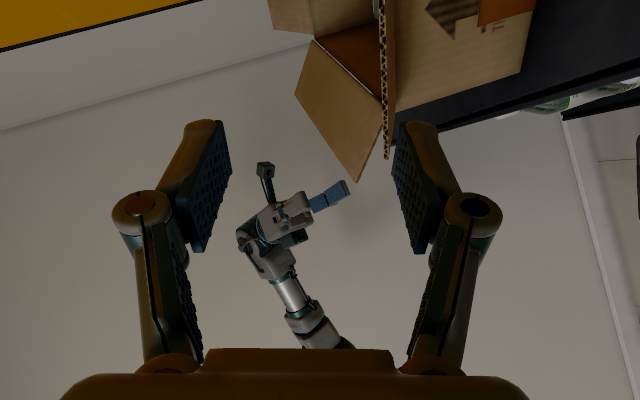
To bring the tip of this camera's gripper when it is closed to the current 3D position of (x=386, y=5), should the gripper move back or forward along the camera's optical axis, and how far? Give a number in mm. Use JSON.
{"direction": "forward", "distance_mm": 64}

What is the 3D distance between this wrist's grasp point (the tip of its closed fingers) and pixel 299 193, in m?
0.351

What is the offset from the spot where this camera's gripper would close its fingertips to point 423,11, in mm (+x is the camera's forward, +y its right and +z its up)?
(136, 80, 126)

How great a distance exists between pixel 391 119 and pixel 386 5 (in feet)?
0.274

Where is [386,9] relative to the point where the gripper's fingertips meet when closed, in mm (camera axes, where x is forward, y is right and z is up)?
(65, 40, 90)

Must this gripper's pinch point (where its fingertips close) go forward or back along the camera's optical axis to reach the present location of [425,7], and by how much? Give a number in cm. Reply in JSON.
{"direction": "forward", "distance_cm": 13.4}

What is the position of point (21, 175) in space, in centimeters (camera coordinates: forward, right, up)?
(111.2, -90.3, 7.4)

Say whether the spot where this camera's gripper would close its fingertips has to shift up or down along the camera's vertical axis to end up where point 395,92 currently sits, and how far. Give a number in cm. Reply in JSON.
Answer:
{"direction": "up", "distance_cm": 7.4}

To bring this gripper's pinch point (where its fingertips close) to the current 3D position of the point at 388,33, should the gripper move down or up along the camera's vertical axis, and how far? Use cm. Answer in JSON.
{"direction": "up", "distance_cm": 8.6}

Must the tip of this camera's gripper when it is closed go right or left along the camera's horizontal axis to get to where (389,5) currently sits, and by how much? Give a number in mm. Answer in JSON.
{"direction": "right", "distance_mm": 45}

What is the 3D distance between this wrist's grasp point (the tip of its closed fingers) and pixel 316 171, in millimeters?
1122

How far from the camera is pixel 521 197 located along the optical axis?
138.2 cm

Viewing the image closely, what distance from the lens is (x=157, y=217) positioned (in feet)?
0.317

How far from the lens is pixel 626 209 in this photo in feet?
4.472

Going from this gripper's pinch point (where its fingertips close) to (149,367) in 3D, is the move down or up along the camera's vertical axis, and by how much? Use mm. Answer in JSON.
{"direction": "down", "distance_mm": 44}

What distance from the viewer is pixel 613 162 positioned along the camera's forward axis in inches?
53.16

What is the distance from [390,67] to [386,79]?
27 mm

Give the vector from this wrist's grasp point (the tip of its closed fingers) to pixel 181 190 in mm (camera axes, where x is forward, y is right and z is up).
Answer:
(-30, -37, -11)

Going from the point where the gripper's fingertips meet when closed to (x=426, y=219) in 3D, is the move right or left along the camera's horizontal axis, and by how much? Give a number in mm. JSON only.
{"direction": "right", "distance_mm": 35}

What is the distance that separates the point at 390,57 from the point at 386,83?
0.093 ft
